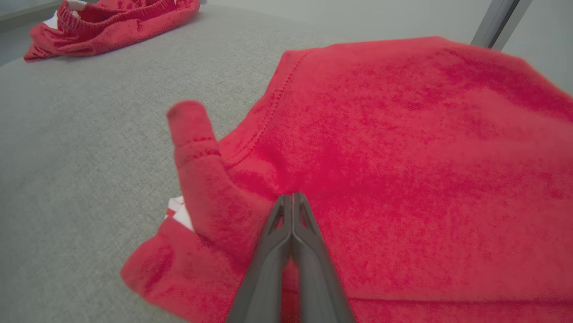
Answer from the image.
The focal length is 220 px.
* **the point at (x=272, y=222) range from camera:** 3 inches
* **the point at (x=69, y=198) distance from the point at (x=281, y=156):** 5 inches
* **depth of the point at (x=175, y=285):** 3 inches
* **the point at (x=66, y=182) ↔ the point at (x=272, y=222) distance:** 6 inches
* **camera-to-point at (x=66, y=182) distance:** 5 inches
